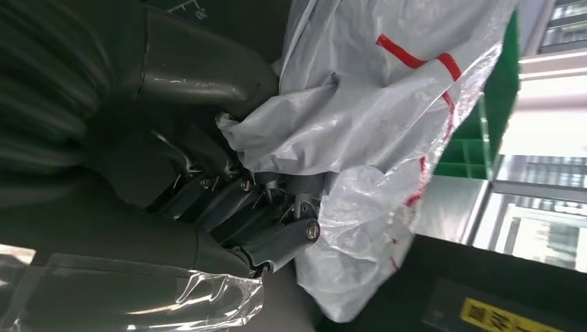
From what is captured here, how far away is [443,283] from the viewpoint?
257mm

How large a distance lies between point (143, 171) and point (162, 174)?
0.033 feet

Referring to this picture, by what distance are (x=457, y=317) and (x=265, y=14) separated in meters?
0.278

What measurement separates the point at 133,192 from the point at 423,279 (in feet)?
0.808

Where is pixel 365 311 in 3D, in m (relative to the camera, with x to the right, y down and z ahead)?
(0.067, 0.129, 0.270)

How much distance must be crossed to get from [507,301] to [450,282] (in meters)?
0.041

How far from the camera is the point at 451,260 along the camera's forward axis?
0.268 meters

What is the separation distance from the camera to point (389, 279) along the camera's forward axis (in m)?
0.282

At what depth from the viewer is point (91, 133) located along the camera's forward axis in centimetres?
14.8

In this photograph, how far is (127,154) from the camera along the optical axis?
16.0 centimetres

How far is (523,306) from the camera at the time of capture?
0.722 ft

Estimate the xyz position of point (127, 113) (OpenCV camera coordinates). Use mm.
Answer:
(-87, -30, 157)

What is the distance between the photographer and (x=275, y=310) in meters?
0.241

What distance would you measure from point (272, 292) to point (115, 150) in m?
0.156

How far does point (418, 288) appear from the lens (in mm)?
263

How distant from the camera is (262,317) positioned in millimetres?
233

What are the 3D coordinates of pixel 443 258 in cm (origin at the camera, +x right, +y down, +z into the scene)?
(13.9, 8.1, 27.3)
